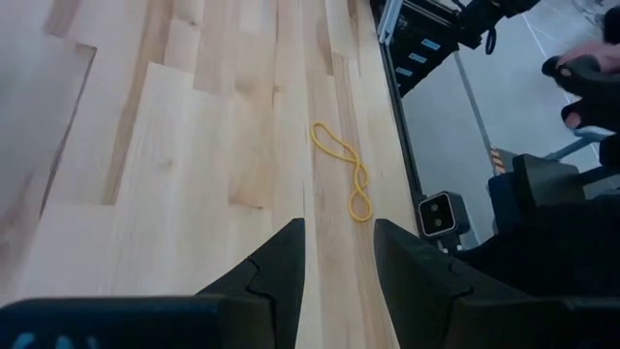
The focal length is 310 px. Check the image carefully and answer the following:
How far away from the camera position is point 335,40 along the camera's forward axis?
1.537 ft

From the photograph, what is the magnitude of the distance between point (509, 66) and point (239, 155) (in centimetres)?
341.8

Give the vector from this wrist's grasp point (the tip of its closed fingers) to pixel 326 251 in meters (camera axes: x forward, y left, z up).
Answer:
(0.204, -0.004, -0.055)

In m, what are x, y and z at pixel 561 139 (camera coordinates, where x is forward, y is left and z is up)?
(2.784, -2.231, 0.345)

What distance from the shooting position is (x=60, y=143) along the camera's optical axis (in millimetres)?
247

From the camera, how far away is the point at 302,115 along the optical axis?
0.375 metres

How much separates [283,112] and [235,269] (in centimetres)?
31.1

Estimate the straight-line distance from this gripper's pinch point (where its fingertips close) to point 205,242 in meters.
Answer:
0.188

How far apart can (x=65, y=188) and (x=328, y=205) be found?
0.755 ft

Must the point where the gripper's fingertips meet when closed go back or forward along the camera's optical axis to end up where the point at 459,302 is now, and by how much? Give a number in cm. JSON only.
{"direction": "back", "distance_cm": 5.3}

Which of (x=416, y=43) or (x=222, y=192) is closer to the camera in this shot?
(x=222, y=192)

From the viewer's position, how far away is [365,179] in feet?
1.239

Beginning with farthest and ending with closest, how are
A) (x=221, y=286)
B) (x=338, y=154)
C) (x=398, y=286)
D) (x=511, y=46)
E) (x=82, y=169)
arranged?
(x=511, y=46), (x=338, y=154), (x=82, y=169), (x=398, y=286), (x=221, y=286)

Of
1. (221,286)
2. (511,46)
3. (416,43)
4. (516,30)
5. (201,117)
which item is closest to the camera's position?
(221,286)

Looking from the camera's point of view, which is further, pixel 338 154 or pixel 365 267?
pixel 338 154

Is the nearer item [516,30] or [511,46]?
[511,46]

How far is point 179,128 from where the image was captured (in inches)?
11.72

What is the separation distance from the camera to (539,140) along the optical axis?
8.474 feet

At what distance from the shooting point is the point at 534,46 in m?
3.496

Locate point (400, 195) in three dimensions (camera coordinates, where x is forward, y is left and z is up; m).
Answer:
(0.393, -0.110, -0.022)

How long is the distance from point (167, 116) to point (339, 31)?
0.307 meters

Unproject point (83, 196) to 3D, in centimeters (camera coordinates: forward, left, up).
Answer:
(23.9, 17.6, -1.4)

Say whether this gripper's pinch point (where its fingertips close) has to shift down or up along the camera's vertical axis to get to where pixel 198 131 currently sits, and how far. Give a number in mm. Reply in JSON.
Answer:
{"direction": "up", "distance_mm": 64}

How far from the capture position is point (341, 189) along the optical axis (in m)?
0.355

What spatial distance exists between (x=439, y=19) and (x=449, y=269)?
2.224 ft

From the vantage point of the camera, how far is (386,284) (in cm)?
9.3

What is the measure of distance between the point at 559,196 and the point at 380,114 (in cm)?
99.8
